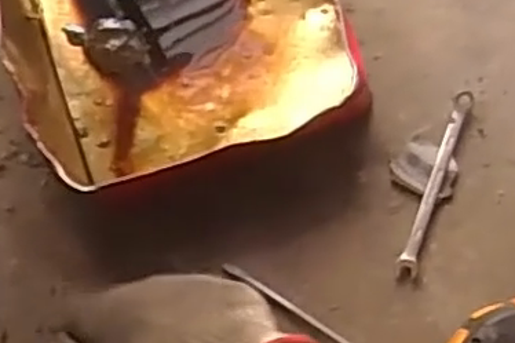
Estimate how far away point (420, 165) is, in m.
0.572
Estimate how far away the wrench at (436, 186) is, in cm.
57.4
